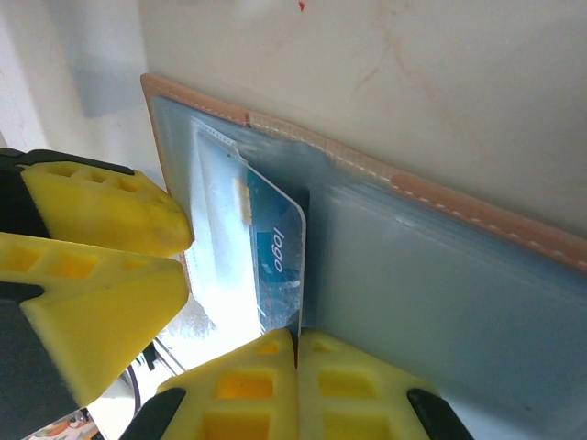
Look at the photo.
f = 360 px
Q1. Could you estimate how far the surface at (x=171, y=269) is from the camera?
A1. 10.3 centimetres

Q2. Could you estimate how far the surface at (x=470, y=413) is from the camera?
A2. 8.1 centimetres

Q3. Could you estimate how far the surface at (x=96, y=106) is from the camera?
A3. 18.1 centimetres

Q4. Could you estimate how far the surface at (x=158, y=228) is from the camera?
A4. 13.9 centimetres

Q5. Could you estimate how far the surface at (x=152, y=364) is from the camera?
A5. 34.8 centimetres

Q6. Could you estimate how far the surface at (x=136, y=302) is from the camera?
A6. 9.6 centimetres

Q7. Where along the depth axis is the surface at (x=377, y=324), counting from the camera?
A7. 9.2 centimetres

